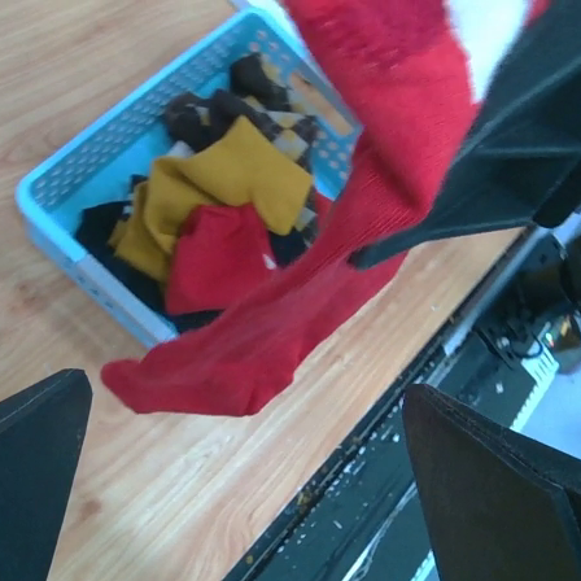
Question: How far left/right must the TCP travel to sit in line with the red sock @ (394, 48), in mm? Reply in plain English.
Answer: Roughly 26 mm right.

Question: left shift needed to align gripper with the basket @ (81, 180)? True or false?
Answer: true

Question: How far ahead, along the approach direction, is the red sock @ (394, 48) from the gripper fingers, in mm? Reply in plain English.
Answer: The red sock @ (394, 48): 13 mm.

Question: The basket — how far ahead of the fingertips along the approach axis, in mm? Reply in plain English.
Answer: Roughly 297 mm.

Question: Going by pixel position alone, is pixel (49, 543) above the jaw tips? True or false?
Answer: False.

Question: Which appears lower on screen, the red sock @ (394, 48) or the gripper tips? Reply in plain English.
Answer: In the picture, the gripper tips appear lower than the red sock @ (394, 48).

